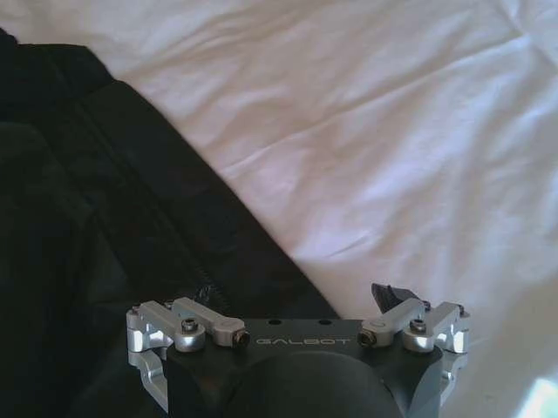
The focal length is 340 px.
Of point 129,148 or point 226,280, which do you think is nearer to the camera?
point 226,280

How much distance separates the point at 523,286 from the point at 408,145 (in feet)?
0.436

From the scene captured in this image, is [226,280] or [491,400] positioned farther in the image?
[226,280]

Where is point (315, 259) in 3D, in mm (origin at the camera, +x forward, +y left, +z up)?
(254, -30, -36)

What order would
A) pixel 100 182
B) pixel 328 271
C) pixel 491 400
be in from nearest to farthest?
pixel 491 400, pixel 328 271, pixel 100 182

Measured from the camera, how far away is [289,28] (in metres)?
0.390

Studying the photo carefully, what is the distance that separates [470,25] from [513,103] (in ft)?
0.345

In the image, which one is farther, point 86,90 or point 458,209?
point 86,90

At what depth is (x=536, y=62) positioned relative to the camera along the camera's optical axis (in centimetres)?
29.5

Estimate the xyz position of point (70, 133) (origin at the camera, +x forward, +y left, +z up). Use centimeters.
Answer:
(35.2, 21.3, 8.1)

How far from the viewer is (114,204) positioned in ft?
1.007

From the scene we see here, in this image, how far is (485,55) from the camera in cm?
31.2

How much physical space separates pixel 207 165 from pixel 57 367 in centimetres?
20.0

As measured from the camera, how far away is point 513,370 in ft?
0.650

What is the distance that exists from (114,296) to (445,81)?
0.338 metres

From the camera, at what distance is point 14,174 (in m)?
0.324

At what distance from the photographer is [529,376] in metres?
0.195

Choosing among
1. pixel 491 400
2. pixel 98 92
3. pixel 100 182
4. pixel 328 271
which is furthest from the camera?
pixel 98 92

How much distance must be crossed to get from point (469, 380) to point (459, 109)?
0.704 ft

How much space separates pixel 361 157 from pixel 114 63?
0.350 metres

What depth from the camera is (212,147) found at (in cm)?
33.1

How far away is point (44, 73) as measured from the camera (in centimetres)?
39.9

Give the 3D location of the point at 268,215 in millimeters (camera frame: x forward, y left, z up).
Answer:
(281, 5, -3)
